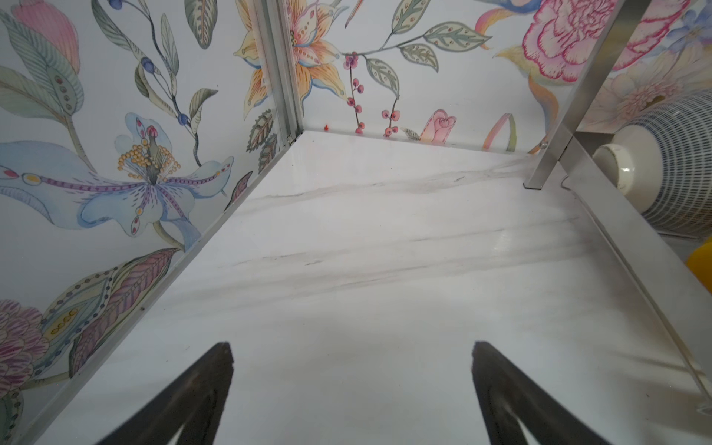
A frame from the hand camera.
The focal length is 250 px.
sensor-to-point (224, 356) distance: 3.6 in.
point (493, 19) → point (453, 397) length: 16.6 in.
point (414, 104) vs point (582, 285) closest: Point (582, 285).
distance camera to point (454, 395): 6.8 in.
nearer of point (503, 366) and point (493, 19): Point (503, 366).
